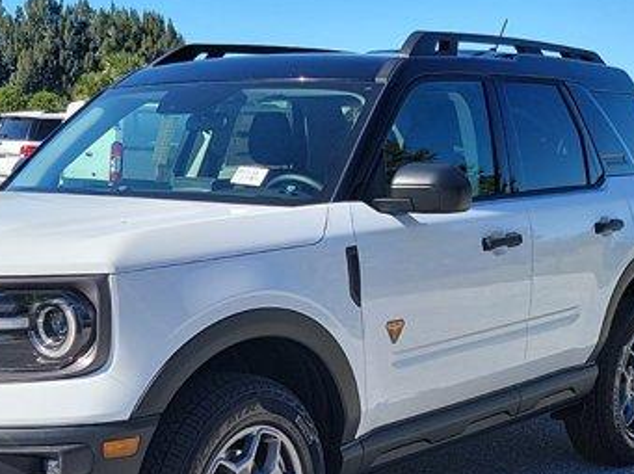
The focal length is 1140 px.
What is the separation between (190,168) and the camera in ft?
14.5

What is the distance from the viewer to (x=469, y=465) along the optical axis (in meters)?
5.80

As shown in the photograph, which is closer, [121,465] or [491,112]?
[121,465]

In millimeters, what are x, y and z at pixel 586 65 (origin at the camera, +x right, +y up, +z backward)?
(1329, 842, -5880)

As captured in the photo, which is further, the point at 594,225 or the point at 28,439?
the point at 594,225

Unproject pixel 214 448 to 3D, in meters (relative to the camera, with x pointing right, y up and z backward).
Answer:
(-0.31, -0.65, -3.44)

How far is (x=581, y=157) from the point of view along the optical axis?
5545 mm

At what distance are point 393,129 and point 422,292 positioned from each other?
2.07 feet

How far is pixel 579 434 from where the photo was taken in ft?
19.1

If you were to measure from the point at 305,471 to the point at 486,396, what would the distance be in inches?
46.0

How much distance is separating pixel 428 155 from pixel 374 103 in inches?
14.5

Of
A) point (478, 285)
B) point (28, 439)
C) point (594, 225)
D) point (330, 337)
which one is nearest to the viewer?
point (28, 439)

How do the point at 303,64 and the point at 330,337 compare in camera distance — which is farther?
the point at 303,64

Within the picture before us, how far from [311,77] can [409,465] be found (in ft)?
7.23

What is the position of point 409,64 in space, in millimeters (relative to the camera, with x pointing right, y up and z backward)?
(356, 667, -4530)

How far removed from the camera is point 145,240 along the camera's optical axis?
3295mm

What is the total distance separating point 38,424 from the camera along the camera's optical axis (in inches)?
119

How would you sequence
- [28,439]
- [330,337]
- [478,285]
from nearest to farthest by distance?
[28,439]
[330,337]
[478,285]

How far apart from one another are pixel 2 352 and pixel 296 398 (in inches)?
41.8

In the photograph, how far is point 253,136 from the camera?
14.4ft

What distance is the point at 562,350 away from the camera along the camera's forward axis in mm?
5228

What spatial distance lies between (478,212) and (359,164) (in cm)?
68

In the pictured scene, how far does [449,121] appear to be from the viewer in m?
4.73
